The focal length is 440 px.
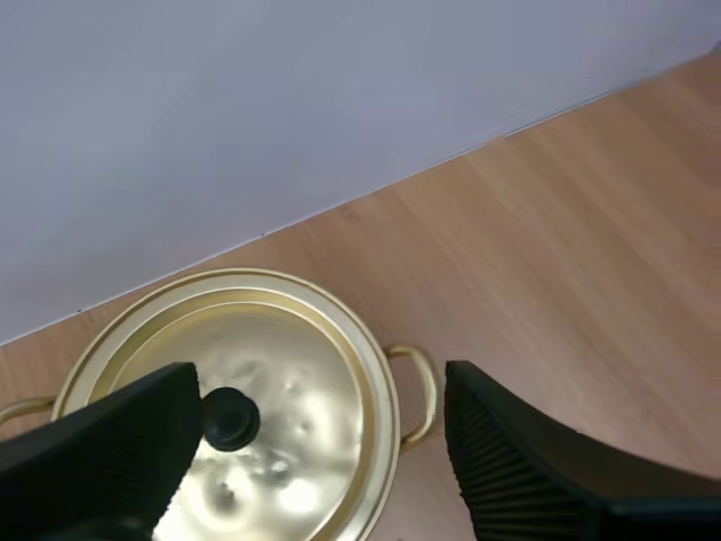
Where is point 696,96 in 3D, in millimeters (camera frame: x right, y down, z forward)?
(375, -198, 496)

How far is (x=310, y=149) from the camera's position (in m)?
0.289

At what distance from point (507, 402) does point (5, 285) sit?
283 mm

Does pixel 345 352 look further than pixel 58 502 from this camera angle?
Yes

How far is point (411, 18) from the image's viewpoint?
238mm

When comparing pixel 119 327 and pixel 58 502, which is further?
pixel 119 327

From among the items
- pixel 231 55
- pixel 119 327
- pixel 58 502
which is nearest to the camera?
pixel 58 502

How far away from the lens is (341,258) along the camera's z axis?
1.146 ft

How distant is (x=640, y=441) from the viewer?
0.312m

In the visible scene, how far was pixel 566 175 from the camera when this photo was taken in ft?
1.372

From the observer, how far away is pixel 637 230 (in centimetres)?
39.8

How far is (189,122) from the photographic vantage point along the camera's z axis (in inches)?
8.58

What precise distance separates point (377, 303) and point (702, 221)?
32.8 cm

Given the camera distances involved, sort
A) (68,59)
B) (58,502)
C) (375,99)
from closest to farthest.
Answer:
(58,502) → (68,59) → (375,99)

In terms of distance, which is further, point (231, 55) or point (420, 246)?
point (420, 246)

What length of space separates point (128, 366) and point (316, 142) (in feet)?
0.563

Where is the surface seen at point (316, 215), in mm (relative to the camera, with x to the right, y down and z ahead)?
(-44, -44, 364)

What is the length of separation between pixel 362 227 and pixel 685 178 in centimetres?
33.7

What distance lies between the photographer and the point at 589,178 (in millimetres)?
420

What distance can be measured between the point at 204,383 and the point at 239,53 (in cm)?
16.1

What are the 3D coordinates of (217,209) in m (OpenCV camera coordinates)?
(-0.100, -0.040, 0.291)

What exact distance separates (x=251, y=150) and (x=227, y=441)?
16.1 cm

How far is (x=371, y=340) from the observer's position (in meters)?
0.241
